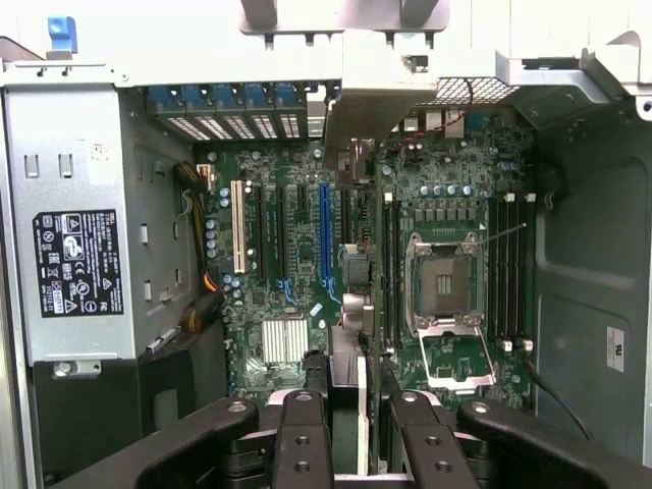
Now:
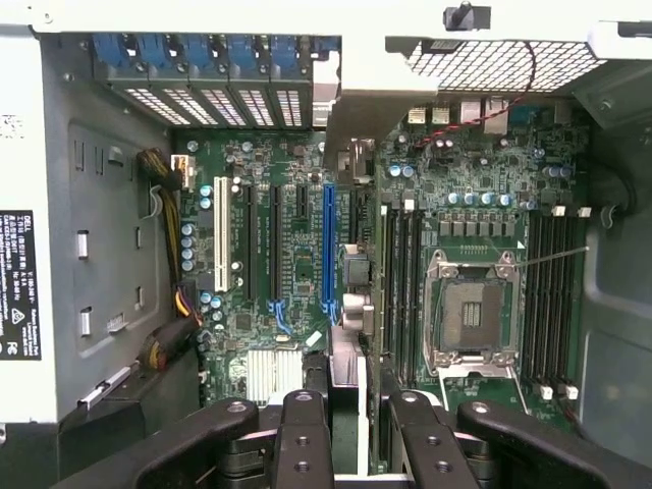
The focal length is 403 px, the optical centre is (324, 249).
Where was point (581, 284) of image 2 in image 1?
[533, 257]
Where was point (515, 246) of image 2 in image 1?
[478, 227]
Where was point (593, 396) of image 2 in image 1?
[546, 348]
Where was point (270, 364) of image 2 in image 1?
[281, 331]
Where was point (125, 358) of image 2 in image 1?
[172, 322]
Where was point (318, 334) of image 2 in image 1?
[319, 305]
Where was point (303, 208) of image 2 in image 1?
[303, 203]
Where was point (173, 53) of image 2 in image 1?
[204, 91]
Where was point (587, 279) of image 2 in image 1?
[538, 253]
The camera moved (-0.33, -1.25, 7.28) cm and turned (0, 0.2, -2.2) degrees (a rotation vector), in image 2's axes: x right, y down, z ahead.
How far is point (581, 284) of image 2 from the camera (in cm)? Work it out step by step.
Match in image 1: (533, 257)
Lens distortion: small
Without the rotation = (533, 257) rotated by (0, -0.2, 2.2) degrees = (531, 265)
Shift in x = 531 − 581 = -50 px
Pixels from centre = 531 − 324 = 207 px
Depth = (focal length × move right − pixels from centre × move ahead) / shift = (403 × (-0.33) − 207 × 7.28) / (-50) = (-132.99 − 1506.96) / (-50) = -1639.95 / (-50) = 32.8 cm
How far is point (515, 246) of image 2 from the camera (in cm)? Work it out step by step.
Match in image 1: (478, 227)
Lens distortion: small
Without the rotation = (478, 227) rotated by (0, -0.2, 2.2) degrees = (477, 233)
Shift in x = 477 − 515 = -38 px
Pixels from centre = 477 − 324 = 153 px
Depth = (focal length × move right − pixels from centre × move ahead) / shift = (403 × (-0.33) − 153 × 7.28) / (-38) = (-132.99 − 1113.84) / (-38) = -1246.83 / (-38) = 32.8 cm
